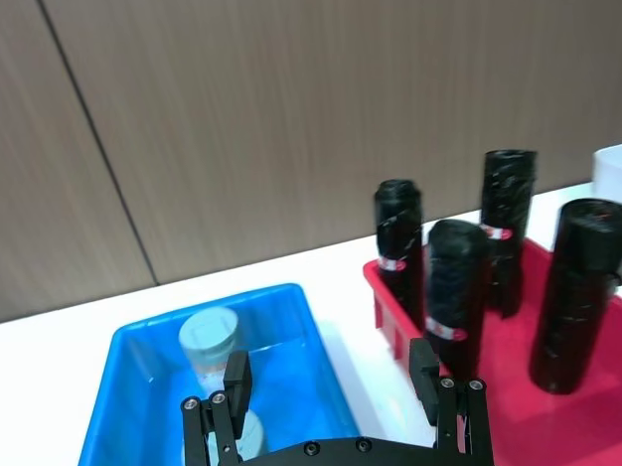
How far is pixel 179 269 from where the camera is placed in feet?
1.73

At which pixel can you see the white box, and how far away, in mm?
(611, 167), 426 mm

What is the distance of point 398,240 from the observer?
33.0 cm

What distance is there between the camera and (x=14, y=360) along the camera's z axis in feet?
1.43

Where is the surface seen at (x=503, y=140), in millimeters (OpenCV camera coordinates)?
(281, -135, 566)

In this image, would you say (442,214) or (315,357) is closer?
(315,357)

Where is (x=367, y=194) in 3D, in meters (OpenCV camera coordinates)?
(0.079, -0.055, 0.550)

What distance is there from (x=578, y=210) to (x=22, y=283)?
58.4cm

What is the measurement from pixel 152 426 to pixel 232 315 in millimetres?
120

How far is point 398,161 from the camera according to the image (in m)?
0.54

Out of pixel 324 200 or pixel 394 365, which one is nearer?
pixel 394 365

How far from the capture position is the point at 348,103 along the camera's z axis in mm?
484

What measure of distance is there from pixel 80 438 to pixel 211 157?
311 millimetres

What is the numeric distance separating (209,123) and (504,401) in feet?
1.33

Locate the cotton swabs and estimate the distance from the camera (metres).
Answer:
(252,433), 0.231 metres

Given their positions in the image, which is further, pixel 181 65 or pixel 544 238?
pixel 544 238

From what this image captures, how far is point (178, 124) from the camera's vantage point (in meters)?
0.45

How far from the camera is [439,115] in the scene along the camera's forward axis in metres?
0.52

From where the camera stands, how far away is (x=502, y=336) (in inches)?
14.83
